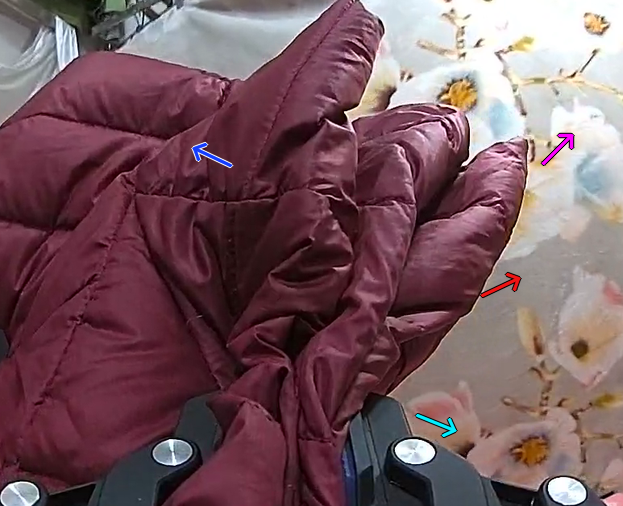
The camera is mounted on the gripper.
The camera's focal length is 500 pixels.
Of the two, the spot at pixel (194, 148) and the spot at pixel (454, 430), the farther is the spot at pixel (454, 430).
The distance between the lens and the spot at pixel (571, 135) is 74.3 centimetres.
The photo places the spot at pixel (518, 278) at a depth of 76.4 centimetres.
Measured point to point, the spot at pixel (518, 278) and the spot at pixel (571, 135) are 25.7 centimetres apart.
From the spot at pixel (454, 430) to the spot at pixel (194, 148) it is 78.0 centimetres.
